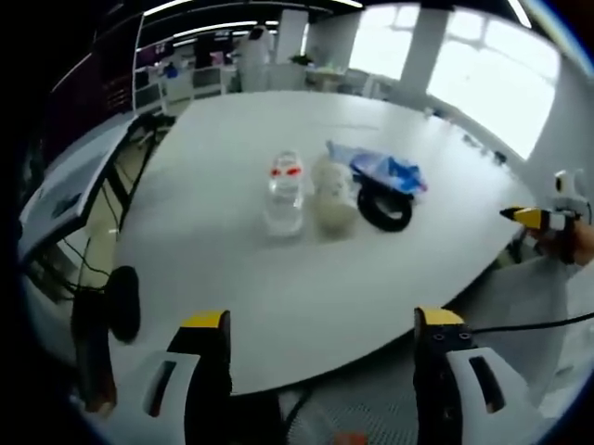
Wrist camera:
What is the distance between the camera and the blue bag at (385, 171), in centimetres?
It's about 31.5 cm away.

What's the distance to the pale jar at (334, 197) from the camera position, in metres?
0.256 m or so.

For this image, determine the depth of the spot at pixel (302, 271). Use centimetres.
The depth is 23.7 cm.

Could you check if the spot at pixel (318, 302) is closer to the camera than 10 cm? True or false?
false

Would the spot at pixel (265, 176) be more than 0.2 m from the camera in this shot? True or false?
true

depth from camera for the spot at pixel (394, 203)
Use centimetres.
The camera is 35.1 cm from the spot at pixel (394, 203).

